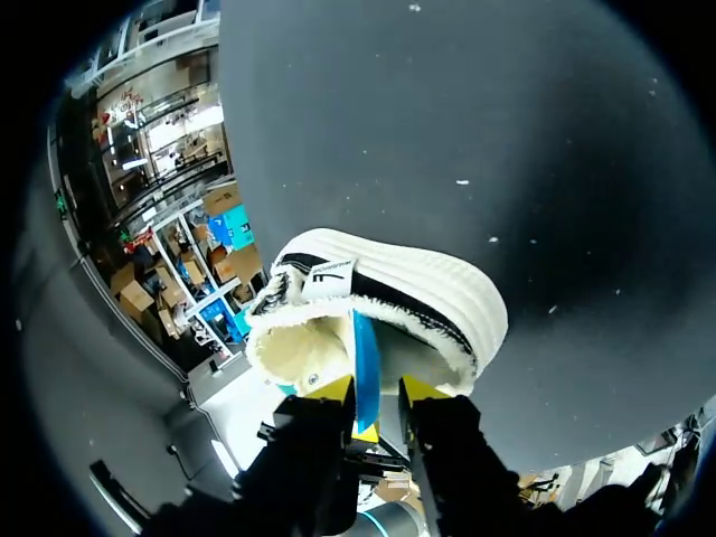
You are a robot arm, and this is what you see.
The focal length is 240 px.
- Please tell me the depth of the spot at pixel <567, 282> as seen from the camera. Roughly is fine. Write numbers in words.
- Three inches
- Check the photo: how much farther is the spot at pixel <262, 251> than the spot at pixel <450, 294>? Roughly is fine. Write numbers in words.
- Sixteen inches
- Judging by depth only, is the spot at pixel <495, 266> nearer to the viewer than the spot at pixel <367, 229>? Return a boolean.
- True
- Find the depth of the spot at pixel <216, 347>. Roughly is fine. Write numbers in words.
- One hundred twenty-eight inches
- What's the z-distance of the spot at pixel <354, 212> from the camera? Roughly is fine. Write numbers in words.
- Seven inches
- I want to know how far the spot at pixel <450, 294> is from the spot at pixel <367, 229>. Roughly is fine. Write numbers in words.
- Three inches
